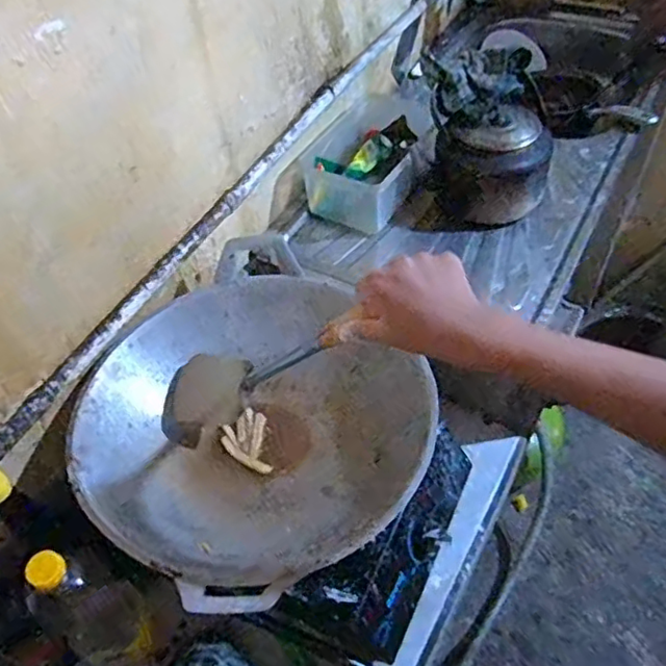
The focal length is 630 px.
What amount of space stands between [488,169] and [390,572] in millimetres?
595

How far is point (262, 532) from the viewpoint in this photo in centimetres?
66.2

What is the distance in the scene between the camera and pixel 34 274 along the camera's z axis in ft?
2.122

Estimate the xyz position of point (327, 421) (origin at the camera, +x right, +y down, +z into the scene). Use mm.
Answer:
(-7, 110, 784)

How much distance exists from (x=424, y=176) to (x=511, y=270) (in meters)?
0.196

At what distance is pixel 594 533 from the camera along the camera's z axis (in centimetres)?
140.8

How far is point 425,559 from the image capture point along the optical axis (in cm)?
75.7

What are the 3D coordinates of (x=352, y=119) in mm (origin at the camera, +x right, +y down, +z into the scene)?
(32, -360, 1062)

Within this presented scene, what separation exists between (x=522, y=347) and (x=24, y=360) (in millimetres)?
511

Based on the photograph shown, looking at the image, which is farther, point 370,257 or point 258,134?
point 370,257

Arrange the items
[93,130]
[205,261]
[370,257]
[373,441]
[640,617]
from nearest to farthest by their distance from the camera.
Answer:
[93,130]
[373,441]
[205,261]
[370,257]
[640,617]

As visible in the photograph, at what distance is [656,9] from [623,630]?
1329 millimetres

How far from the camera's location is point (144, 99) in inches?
27.38

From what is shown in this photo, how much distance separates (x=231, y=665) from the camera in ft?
2.317

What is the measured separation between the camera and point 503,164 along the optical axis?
94.2cm

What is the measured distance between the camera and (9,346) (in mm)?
645

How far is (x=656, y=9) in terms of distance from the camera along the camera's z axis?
1.361m

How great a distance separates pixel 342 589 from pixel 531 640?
2.791 ft

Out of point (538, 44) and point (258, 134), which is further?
point (538, 44)

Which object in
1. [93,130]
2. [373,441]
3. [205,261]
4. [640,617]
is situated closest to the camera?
[93,130]

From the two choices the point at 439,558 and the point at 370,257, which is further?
the point at 370,257

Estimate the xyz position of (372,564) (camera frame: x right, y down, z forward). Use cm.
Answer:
(4.3, 25.7, 70.1)

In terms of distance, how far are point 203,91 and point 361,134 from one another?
14.96 inches
